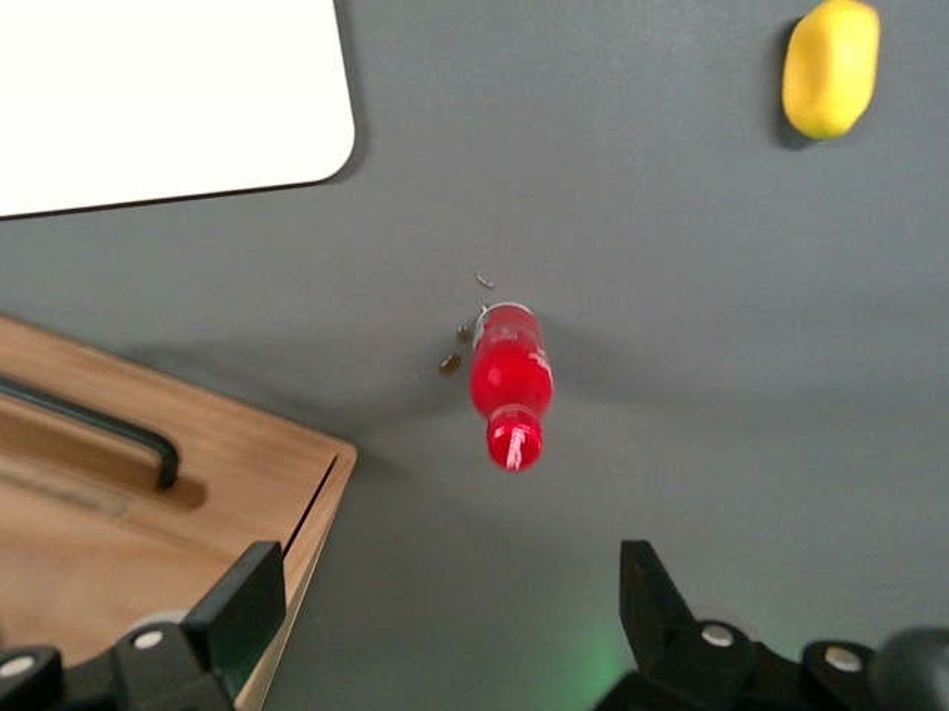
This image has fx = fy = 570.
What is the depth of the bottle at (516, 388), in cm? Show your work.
Physical size ~ 4.8 cm
Opposite edges: (470, 388), (552, 388)
Apparent size = 552 - 470 = 82 px
Distance = focal length * physical size / apparent size = 570 * 4.8 / 82 = 33.4 cm
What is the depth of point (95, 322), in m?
0.448
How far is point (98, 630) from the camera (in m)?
0.255
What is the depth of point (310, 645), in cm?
56.3
